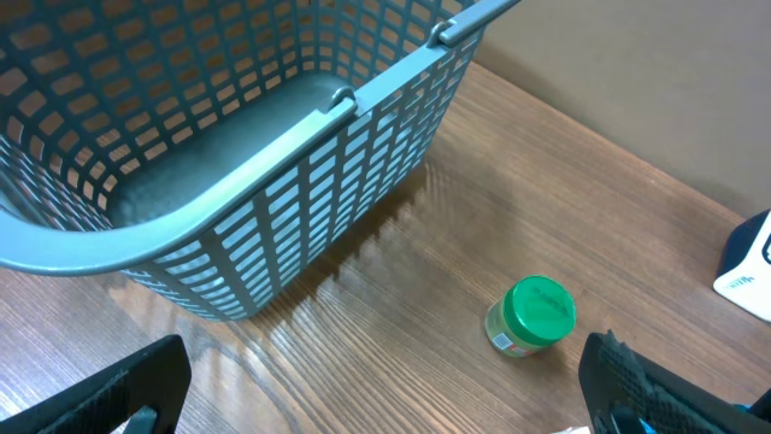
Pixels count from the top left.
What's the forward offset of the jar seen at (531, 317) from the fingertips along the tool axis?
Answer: About 224 millimetres along the axis.
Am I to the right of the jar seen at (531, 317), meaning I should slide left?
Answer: No.
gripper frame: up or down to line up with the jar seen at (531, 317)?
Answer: It's down in the gripper's frame.
